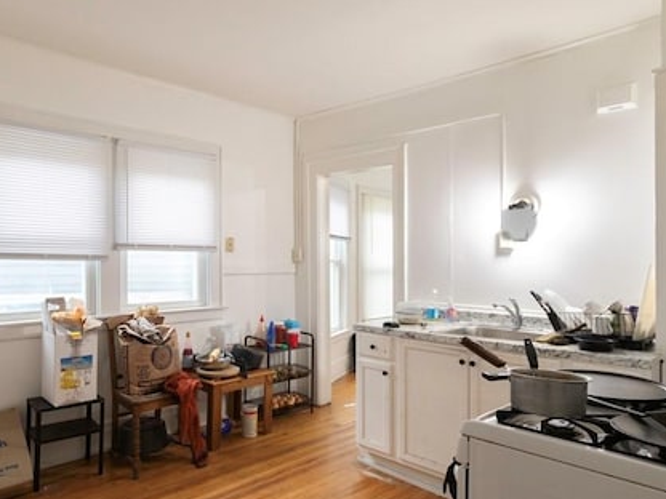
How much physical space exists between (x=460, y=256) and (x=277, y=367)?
184 cm

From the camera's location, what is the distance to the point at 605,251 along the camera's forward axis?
9.43 feet

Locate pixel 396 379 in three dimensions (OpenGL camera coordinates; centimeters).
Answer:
(38, -80, -287)

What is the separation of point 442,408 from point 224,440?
5.49ft

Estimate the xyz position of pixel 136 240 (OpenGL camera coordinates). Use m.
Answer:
(-1.41, 0.06, -3.25)

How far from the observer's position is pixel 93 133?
3.04m

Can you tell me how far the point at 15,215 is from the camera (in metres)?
2.69

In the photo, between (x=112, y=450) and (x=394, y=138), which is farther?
(x=394, y=138)

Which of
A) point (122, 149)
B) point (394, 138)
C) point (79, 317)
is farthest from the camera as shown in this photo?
point (394, 138)

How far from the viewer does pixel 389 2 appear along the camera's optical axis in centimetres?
245

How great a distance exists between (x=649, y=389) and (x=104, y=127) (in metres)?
3.23

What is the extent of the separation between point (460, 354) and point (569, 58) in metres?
1.93

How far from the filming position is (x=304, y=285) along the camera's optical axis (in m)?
4.34

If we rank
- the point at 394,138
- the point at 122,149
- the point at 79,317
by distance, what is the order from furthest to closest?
1. the point at 394,138
2. the point at 122,149
3. the point at 79,317

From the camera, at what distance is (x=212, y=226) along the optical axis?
3.74 metres

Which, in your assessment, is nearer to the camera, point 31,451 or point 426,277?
point 31,451

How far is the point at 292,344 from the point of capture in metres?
3.99

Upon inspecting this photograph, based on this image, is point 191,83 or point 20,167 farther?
point 191,83

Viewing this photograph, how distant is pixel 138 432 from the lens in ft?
9.17

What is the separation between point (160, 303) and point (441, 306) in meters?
2.09

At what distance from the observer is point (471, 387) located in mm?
2549

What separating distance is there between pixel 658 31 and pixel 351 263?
11.2 feet

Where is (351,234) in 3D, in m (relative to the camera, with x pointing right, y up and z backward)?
(0.20, 0.17, -5.47)
